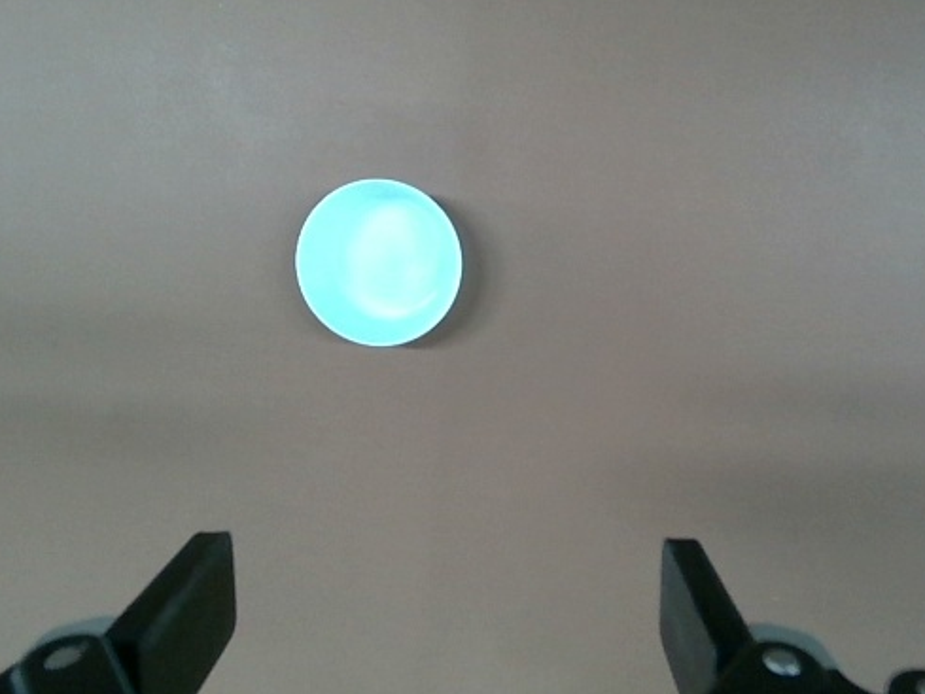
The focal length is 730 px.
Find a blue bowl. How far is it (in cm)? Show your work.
Position in the image: (379, 263)
Endpoints: (379, 180), (379, 347)
Size in pixels = 347 − 180 = 167 px
Physical size ≈ 12.1 cm
Distance from the camera = focal length × physical size / size in pixels = 730 × 12.1 / 167 = 52.9 cm
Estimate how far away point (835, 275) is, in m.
0.54
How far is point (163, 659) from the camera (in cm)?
11.9
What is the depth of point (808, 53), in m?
0.53
